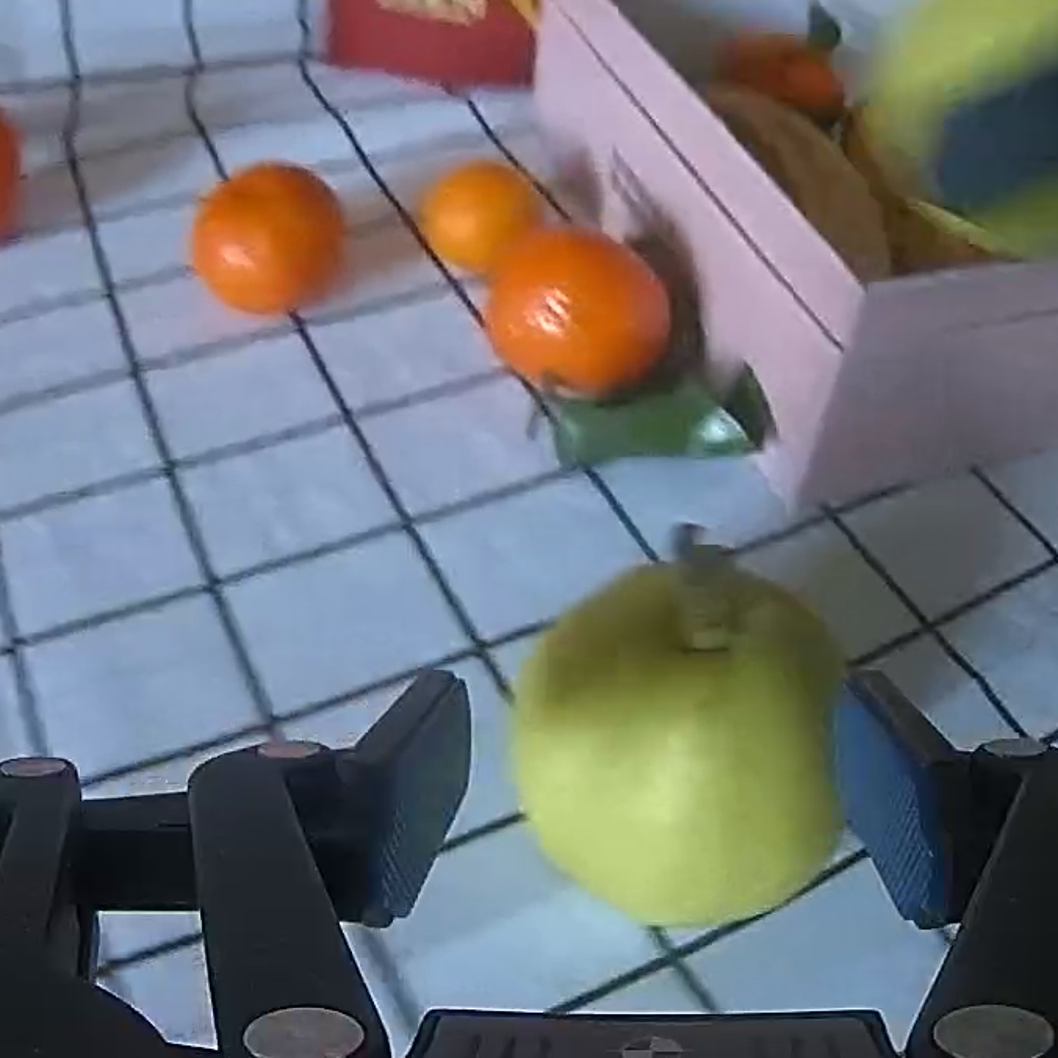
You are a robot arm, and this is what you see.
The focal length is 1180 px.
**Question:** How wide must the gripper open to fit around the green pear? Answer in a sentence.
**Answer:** I'd say 57 mm.

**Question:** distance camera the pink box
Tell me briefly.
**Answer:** About 270 mm.

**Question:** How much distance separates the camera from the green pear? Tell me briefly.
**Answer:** About 168 mm.

